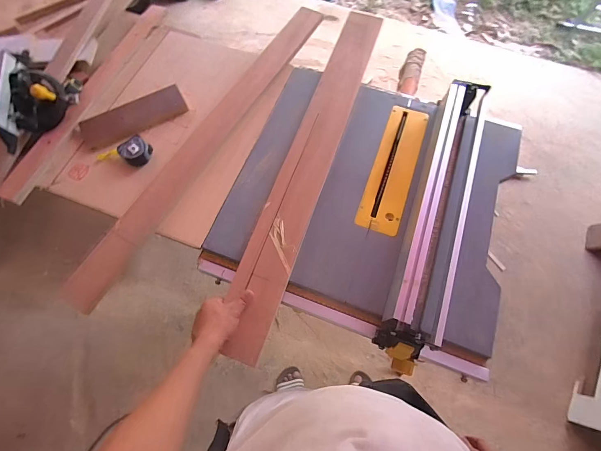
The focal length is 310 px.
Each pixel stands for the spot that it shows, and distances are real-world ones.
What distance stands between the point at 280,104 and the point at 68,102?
0.513 meters

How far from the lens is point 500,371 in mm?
1355

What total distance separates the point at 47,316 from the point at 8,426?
1.361 ft

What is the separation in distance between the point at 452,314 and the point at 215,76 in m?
0.832

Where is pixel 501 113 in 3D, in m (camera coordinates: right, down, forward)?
(1.300, -0.722, 2.015)

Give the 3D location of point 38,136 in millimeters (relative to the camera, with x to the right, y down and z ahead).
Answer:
(-626, -212, 723)

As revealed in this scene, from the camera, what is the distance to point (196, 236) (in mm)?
660

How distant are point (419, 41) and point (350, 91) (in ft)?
6.958

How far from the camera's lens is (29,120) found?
70.5 centimetres

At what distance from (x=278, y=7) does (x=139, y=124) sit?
218.7cm

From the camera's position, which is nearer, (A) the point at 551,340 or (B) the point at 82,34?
(B) the point at 82,34

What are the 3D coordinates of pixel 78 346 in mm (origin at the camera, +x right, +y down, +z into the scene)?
(-934, 507, 1278)

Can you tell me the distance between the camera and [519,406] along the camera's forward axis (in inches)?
51.39

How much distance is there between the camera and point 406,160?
29.28 inches

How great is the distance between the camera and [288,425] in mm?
317

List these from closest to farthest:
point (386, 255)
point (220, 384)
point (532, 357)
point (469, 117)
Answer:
point (386, 255), point (469, 117), point (220, 384), point (532, 357)

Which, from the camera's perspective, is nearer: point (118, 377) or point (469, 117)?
point (469, 117)

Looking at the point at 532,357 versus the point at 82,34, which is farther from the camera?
the point at 532,357

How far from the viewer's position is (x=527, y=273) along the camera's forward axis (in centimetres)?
156.5

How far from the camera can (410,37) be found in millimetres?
2428

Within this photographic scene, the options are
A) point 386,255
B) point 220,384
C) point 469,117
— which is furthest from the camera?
point 220,384

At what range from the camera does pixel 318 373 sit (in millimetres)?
1340

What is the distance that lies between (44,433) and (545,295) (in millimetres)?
2210
